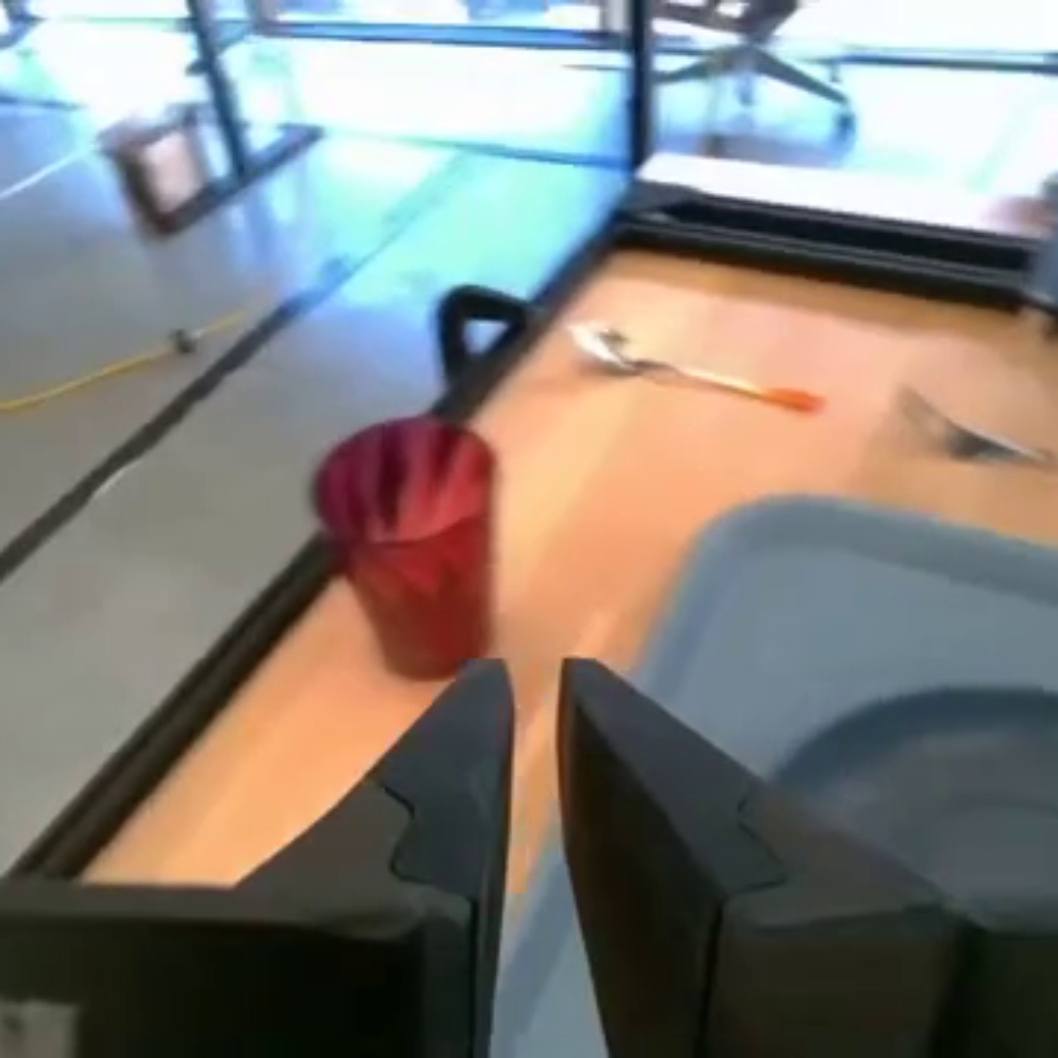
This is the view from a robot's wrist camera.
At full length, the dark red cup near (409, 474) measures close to 132 millimeters.
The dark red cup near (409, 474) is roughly 73 millimeters across.
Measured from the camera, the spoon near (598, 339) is 694 millimeters away.
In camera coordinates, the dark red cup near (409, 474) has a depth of 487 millimeters.
